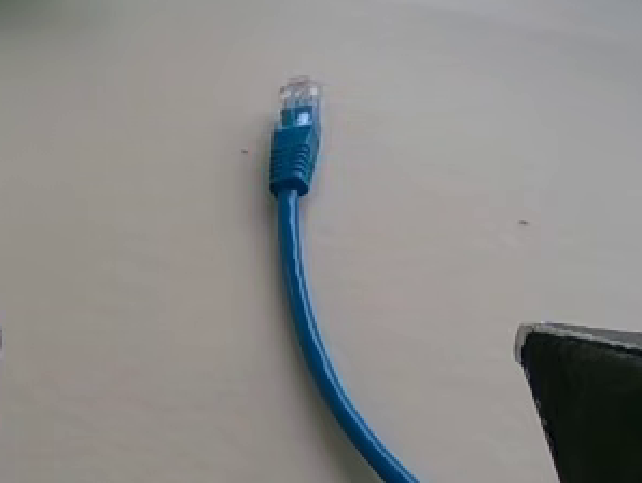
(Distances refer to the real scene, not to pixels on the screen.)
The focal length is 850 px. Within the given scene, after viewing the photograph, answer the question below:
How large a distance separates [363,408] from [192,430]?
0.114 ft

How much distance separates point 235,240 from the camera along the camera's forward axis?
0.686ft

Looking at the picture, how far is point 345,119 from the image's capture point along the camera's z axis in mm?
243

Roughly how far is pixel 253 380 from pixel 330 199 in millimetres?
59

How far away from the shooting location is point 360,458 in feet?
0.549

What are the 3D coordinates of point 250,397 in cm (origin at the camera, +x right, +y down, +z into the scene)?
(-1.5, 3.3, 17.7)

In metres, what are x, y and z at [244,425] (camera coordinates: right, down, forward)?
(-0.016, 0.038, 0.171)

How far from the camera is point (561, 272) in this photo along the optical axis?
7.98 inches

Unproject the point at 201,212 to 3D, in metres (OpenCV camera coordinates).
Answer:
(-0.030, -0.007, 0.216)

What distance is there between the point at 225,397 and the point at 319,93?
10.8 centimetres

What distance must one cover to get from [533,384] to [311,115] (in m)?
0.147

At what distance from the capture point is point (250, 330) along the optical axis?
190mm

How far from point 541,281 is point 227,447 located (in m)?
0.082

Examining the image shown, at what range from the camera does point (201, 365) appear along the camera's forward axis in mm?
182

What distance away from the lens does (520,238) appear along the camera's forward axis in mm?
211

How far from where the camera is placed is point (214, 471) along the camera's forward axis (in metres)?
0.163

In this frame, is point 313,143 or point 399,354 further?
point 313,143

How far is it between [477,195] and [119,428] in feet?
0.351

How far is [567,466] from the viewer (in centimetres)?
9.4
